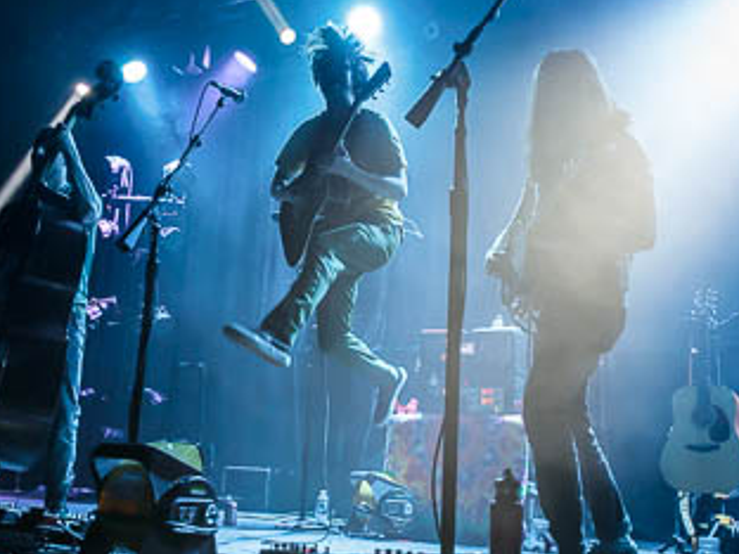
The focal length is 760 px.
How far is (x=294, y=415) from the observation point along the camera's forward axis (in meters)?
8.94

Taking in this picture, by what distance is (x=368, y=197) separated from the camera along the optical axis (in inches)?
169

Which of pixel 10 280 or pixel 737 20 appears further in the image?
pixel 737 20

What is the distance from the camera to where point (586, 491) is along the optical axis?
12.6 ft

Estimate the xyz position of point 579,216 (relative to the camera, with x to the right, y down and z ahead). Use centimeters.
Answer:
(98, -29, 361)

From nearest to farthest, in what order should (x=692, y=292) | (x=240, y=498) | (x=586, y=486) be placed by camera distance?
(x=586, y=486), (x=692, y=292), (x=240, y=498)

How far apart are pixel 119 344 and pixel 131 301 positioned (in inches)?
21.4

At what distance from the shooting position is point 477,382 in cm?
702

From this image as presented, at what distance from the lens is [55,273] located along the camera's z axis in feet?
14.2

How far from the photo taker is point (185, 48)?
1003 cm

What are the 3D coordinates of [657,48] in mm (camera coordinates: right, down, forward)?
(3100, -2475, 8307)

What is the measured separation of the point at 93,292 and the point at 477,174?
5.07 meters

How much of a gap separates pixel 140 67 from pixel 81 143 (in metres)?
1.27

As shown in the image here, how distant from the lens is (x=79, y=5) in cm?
933

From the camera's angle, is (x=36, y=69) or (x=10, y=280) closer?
(x=10, y=280)

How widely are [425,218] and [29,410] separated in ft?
19.5

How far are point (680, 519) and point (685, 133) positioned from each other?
385 centimetres

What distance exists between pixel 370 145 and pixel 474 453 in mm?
2609

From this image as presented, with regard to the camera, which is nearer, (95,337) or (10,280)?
(10,280)

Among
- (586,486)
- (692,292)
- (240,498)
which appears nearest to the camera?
(586,486)

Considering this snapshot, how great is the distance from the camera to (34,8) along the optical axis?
9004 mm

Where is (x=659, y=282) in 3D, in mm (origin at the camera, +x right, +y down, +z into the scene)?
(2867, 51, 7698)

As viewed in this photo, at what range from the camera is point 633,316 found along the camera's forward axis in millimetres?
7766
